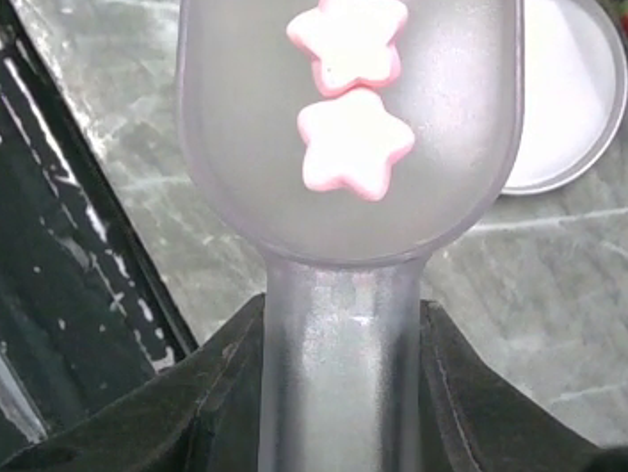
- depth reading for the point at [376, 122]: 121 mm
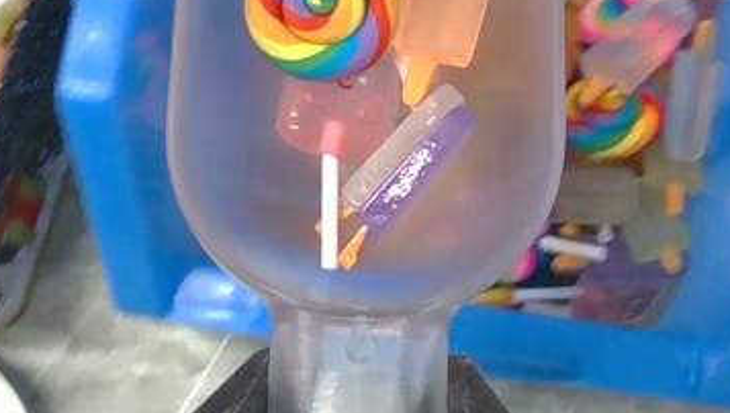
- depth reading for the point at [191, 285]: 211 mm
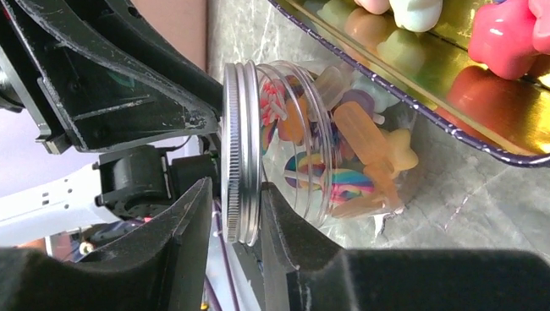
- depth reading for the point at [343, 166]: 161 mm
